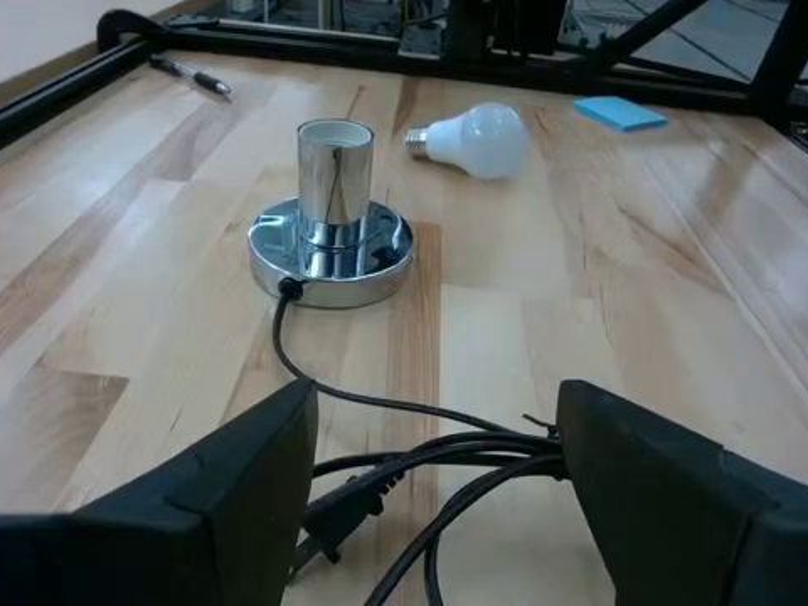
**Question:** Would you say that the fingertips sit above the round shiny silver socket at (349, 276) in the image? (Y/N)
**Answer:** N

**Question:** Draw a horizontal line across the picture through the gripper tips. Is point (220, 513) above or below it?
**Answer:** below

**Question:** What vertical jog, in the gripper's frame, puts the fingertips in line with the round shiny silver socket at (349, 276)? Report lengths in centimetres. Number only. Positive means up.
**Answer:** -2.8

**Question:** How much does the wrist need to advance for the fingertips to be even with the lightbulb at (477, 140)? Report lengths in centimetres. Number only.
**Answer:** 33.4

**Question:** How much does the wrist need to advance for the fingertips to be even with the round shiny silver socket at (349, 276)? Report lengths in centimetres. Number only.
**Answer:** 18.1

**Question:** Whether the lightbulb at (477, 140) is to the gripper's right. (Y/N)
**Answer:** Y

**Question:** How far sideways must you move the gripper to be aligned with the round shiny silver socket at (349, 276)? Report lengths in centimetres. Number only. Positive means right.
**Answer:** -3.2

